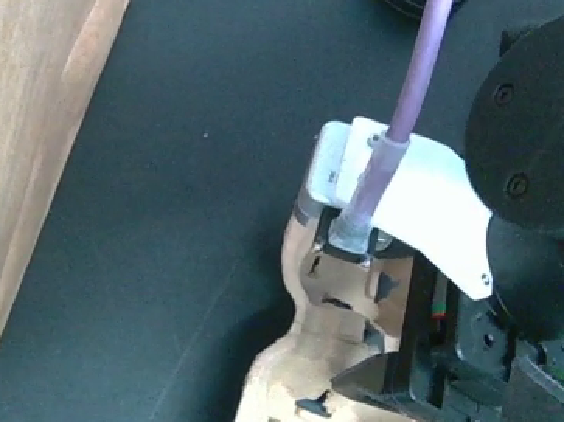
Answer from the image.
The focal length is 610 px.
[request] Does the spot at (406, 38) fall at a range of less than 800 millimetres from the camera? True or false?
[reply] true
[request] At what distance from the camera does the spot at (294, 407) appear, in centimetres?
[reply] 34.8 centimetres
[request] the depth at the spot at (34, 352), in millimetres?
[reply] 314 millimetres
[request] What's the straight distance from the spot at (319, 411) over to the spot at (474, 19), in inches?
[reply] 13.9 inches
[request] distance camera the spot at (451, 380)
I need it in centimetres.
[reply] 24.6 centimetres
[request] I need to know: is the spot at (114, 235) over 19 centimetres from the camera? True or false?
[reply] true
